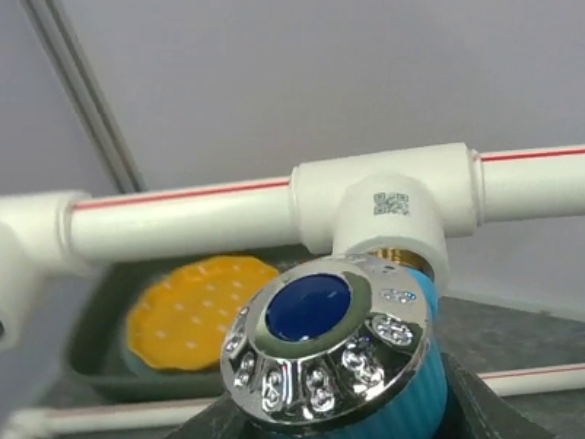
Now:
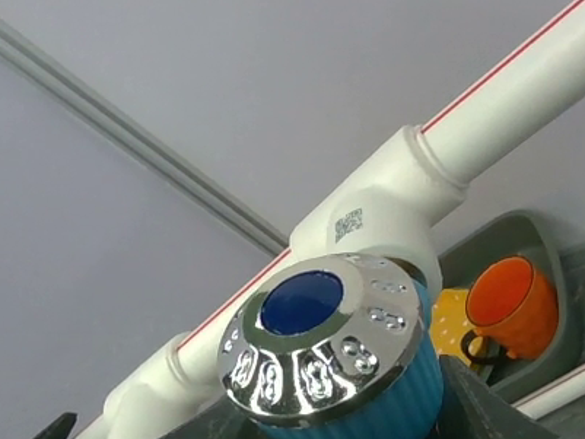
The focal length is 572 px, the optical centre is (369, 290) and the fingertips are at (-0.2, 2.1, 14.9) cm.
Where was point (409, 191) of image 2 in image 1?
[450, 205]
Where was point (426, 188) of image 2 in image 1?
[464, 211]
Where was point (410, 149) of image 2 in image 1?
[469, 169]
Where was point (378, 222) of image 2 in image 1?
[421, 218]
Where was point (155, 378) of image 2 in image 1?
[27, 228]
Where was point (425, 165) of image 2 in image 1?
[473, 190]
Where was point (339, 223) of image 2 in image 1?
[379, 197]
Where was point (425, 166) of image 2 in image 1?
[473, 192]
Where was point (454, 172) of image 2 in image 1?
[488, 211]
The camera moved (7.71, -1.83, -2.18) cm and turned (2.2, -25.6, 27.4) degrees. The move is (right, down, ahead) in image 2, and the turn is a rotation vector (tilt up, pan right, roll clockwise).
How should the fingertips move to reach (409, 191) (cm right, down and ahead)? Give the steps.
In image 1: (450, 205)
Lens distortion: small
With the camera's turn undone = (450, 205) rotated by (-2.2, 25.6, -27.4) degrees = (681, 116)
Parallax in x = 681 - 409 = 272 px
Pixels from centre = 681 - 369 = 312 px
Depth = (focal length × move right - pixels from centre × move ahead) / parallax = (572 × 7.71 - 312 × (-2.18)) / 272 = (4410.12 - (-680.16)) / 272 = 5090.28 / 272 = 18.7 cm
Right of the camera = (x - centre x) × depth / focal length = (409 - 369) × 18.7 / 572 = 1.3 cm
Down from the camera = (y - centre y) × depth / focal length = (191 - 290) × 18.7 / 572 = -3.2 cm
From the fingertips = (right, down, depth) - fingertips = (1.3, -3.2, 18.7) - (-0.2, 2.1, 14.9) = (1.5, -5.3, 3.8) cm
Between the fingers? no
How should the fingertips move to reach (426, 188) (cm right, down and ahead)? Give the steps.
In image 1: (464, 211)
Lens distortion: small
With the camera's turn undone = (464, 211) rotated by (-2.2, 25.6, -27.4) degrees = (701, 112)
Parallax in x = 701 - 426 = 275 px
Pixels from centre = 701 - 369 = 332 px
Depth = (focal length × move right - pixels from centre × move ahead) / parallax = (572 × 7.71 - 332 × (-2.18)) / 275 = (4410.12 - (-723.76)) / 275 = 5133.88 / 275 = 18.7 cm
Right of the camera = (x - centre x) × depth / focal length = (426 - 369) × 18.7 / 572 = 1.9 cm
Down from the camera = (y - centre y) × depth / focal length = (188 - 290) × 18.7 / 572 = -3.3 cm
From the fingertips = (right, down, depth) - fingertips = (1.9, -3.3, 18.7) - (-0.2, 2.1, 14.9) = (2.1, -5.4, 3.8) cm
Between the fingers? no
